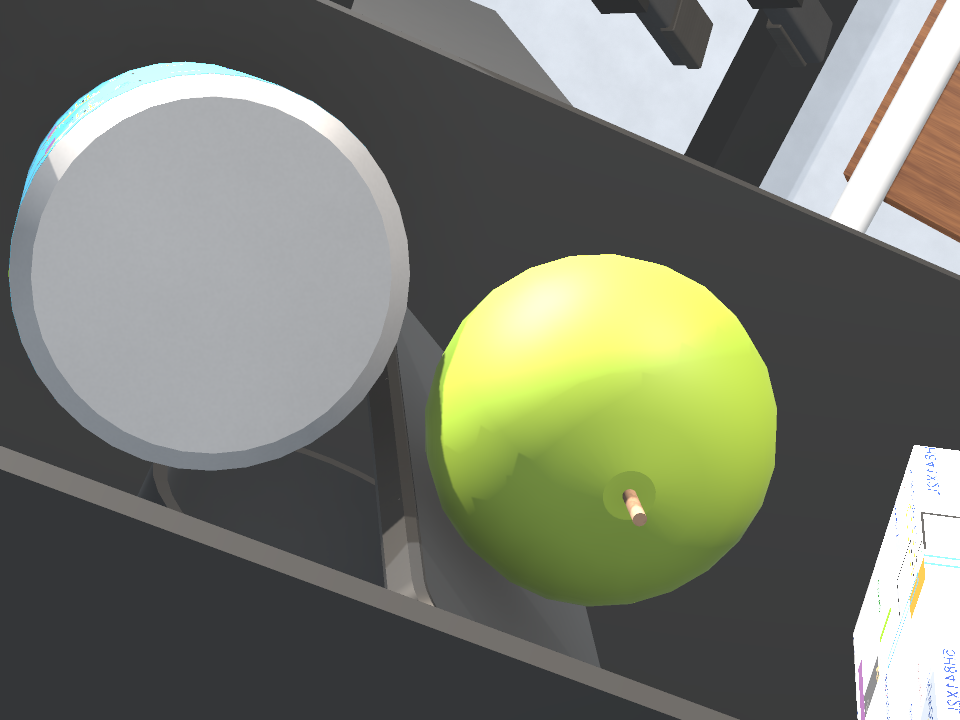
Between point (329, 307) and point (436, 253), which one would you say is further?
point (436, 253)

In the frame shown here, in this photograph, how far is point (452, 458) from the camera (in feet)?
1.393

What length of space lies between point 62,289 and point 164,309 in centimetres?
1.9

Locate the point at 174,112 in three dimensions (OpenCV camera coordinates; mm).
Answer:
(-55, -45, 428)

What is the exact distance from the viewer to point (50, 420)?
1.877 feet

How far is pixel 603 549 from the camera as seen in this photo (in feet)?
1.372

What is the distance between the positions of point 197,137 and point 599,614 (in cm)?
22.4

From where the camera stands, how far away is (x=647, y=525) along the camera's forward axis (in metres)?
0.416

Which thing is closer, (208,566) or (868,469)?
(208,566)

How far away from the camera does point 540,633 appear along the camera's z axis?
1.488 ft

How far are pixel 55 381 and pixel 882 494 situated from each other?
25.0cm

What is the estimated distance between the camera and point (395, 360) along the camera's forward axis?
1.599 feet

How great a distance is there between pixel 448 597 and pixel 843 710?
24.4 centimetres

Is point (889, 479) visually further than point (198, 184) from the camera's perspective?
Yes

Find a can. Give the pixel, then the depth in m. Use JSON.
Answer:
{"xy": [206, 267], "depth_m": 0.433}

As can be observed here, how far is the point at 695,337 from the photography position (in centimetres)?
41.9

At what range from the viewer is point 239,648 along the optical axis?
0.268 metres

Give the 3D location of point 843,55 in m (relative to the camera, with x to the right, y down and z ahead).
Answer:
(0.444, -0.372, 2.879)
